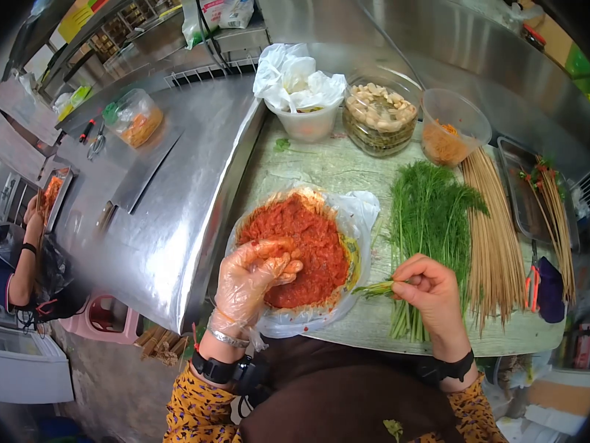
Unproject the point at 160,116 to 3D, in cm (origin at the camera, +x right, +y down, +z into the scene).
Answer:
(-35.2, -28.5, 47.9)

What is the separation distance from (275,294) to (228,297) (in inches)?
4.44

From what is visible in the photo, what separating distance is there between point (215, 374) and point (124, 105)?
68.6 cm

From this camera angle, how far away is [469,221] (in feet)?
1.26

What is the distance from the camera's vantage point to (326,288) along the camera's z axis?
0.34 metres

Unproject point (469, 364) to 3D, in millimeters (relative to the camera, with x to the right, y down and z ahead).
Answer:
(256, 200, 204)

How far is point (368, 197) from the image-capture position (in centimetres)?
41.9

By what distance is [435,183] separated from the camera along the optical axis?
38.8cm

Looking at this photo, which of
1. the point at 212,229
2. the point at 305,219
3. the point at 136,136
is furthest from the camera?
the point at 136,136

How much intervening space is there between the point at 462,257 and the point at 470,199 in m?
0.14

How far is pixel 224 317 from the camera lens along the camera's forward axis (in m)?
0.23

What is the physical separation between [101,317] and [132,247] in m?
1.20

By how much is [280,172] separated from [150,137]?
0.37m

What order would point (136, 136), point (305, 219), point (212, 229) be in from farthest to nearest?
point (136, 136) → point (305, 219) → point (212, 229)

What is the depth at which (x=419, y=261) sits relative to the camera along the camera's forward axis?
0.803ft

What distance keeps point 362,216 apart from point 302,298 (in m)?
0.19

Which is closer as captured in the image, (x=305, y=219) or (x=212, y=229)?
(x=212, y=229)

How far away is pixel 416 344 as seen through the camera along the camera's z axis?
32.5 cm

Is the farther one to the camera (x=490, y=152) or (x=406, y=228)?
(x=490, y=152)

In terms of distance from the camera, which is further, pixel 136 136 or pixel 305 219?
pixel 136 136

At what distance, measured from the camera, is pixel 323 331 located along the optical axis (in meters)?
0.37

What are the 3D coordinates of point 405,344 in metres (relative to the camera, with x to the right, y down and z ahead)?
(0.201, 0.217, 0.329)

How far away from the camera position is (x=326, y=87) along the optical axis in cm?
40.4
